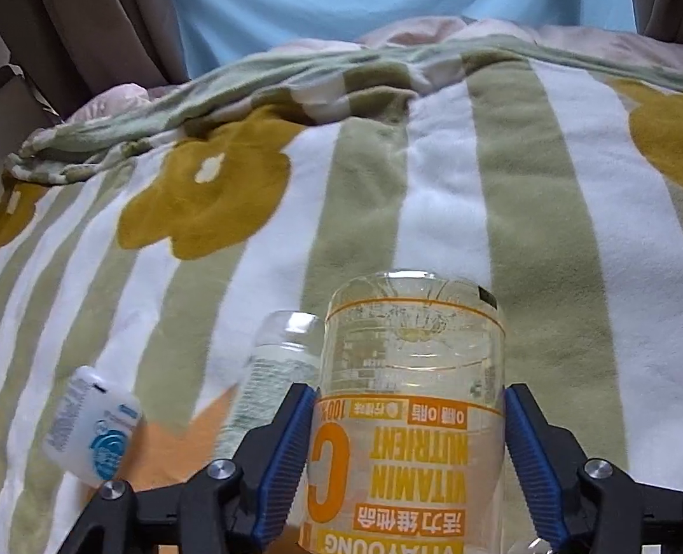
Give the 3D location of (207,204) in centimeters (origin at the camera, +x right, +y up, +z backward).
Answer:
(-14.6, 7.8, -40.1)

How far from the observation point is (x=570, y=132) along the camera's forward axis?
0.271 meters

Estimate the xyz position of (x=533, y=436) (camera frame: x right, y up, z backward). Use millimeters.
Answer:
(47, -40, -83)

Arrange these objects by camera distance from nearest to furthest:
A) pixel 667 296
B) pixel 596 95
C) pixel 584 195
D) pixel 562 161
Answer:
pixel 667 296, pixel 584 195, pixel 562 161, pixel 596 95

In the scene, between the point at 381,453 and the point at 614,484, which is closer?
the point at 614,484

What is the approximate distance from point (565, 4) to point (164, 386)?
1.012 meters

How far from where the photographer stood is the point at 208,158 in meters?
0.455

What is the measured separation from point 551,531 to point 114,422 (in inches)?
10.67

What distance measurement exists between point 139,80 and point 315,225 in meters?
0.803

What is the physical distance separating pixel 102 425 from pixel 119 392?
0.029 metres

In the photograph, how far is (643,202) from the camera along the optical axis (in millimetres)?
215

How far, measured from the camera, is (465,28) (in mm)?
486

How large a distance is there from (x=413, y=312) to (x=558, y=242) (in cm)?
17.9

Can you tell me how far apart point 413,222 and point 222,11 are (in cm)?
90.2

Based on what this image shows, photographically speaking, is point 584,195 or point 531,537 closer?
point 531,537

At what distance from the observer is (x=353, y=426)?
9.2 cm

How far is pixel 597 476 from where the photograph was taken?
0.203ft

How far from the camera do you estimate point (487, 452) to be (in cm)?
8.8

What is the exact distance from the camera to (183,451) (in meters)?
0.237

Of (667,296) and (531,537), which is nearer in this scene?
(531,537)

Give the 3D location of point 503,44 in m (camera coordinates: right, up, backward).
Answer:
(0.187, 0.293, -0.391)

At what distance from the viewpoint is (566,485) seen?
64 millimetres

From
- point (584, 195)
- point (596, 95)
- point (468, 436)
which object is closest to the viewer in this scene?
point (468, 436)
